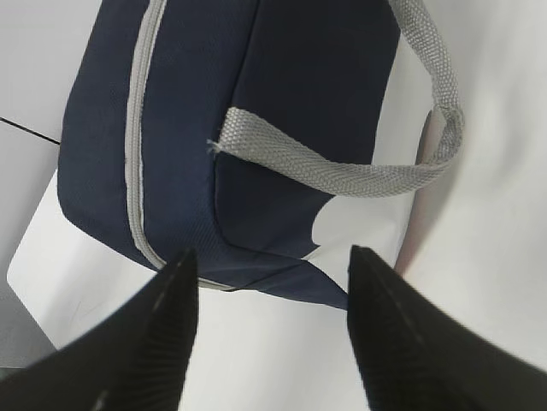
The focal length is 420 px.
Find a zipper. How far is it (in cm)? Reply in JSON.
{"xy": [152, 17], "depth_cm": 19.6}
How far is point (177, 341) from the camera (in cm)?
9.8
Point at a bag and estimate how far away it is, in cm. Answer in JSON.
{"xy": [220, 117], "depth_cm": 15.6}
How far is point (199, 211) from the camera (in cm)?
16.0
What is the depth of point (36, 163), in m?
0.749
